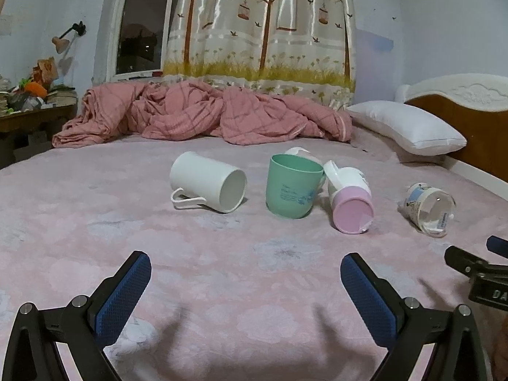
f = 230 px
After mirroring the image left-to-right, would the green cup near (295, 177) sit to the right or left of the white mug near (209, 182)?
left

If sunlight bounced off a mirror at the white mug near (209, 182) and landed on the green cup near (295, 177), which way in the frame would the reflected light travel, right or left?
right

